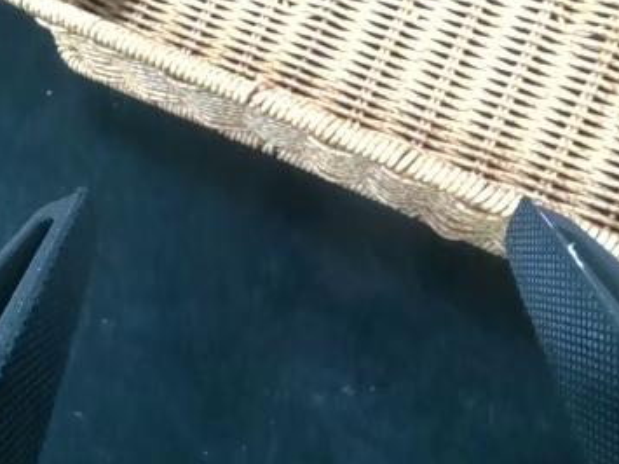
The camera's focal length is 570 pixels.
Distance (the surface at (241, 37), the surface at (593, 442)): 8.9 inches
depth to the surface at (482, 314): 9.4 inches
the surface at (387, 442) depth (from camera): 9.1 inches
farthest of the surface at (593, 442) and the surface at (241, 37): the surface at (241, 37)
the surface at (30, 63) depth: 10.9 inches
